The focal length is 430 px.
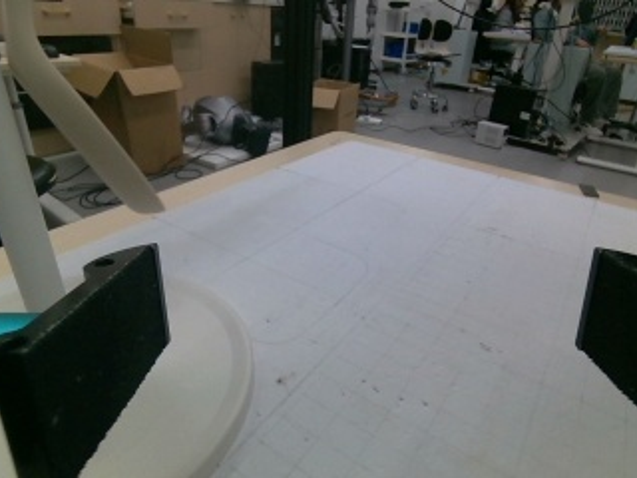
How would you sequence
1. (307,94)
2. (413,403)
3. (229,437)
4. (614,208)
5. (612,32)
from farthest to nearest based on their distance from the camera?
1. (612,32)
2. (307,94)
3. (614,208)
4. (413,403)
5. (229,437)

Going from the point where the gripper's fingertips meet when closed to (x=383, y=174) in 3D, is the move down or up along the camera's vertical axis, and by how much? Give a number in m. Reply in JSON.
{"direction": "up", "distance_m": 0.098}

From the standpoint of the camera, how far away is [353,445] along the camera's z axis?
23.1 centimetres

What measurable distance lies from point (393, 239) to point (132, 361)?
379 mm

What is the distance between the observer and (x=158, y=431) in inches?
8.71

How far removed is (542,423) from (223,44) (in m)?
3.21

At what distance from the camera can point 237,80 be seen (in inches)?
125.86

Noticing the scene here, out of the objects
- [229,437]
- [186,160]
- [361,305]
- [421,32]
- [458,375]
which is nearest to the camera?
[229,437]

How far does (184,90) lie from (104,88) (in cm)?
88.9

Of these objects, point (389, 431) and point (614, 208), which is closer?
point (389, 431)

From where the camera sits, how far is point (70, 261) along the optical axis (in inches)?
14.59

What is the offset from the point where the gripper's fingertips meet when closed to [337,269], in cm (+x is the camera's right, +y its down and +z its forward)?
(0.5, 2.0, 26.9)

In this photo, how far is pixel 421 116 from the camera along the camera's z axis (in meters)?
3.81

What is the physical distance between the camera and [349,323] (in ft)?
1.05

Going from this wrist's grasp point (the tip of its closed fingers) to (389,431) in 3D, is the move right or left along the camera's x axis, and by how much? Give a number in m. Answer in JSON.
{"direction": "right", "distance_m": 0.027}

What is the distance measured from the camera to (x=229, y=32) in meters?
3.01

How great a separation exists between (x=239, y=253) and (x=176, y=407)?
7.12 inches

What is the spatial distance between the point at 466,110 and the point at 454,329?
409.0 centimetres

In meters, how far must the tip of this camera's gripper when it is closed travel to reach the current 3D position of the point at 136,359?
0.06

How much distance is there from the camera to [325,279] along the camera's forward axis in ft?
1.21

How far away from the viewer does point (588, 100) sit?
10.929 ft

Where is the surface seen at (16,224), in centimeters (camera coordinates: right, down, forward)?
(-13.6, -0.7, 19.6)

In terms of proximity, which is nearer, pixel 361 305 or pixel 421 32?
pixel 361 305

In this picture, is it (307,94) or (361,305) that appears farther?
(307,94)

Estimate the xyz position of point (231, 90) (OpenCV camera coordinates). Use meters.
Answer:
(-0.631, -1.085, 3.171)

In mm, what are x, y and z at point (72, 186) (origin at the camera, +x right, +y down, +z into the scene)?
(-1165, -250, 2067)

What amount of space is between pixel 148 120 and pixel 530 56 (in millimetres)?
2853
